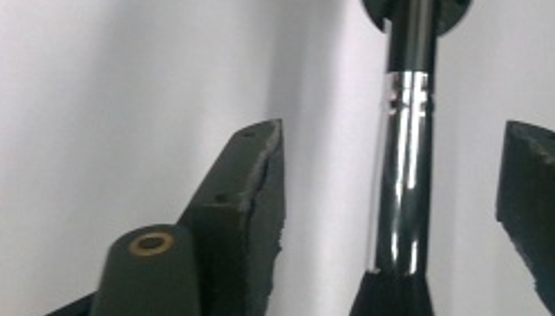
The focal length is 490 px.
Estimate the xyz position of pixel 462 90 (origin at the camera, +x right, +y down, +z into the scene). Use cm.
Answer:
(8.0, -2.9, 20.0)

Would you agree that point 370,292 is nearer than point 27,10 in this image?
Yes

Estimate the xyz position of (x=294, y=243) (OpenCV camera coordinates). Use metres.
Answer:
(0.007, 0.031, 0.184)

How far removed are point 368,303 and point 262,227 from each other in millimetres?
23

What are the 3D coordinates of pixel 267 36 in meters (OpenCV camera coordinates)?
(-0.004, -0.051, 0.203)

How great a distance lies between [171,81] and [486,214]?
137 millimetres

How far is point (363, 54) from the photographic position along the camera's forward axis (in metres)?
0.202

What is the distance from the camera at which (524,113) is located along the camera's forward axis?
198mm

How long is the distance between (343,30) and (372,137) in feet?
0.161

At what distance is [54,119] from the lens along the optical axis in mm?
193

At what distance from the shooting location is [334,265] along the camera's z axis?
18.3 centimetres

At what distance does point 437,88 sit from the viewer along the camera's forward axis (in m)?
0.200

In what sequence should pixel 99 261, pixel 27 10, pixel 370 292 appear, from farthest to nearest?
1. pixel 27 10
2. pixel 99 261
3. pixel 370 292

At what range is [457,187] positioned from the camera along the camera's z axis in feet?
0.624

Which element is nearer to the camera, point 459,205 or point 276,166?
point 276,166

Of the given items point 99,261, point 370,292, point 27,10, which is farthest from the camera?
point 27,10

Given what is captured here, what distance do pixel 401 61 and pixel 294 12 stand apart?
4.75 inches

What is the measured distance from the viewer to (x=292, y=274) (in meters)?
0.182

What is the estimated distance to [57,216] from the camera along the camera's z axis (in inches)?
7.30

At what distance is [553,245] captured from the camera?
7.6 cm

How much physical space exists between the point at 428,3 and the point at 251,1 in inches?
4.29

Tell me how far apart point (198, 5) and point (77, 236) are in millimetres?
100

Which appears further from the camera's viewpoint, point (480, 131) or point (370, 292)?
point (480, 131)
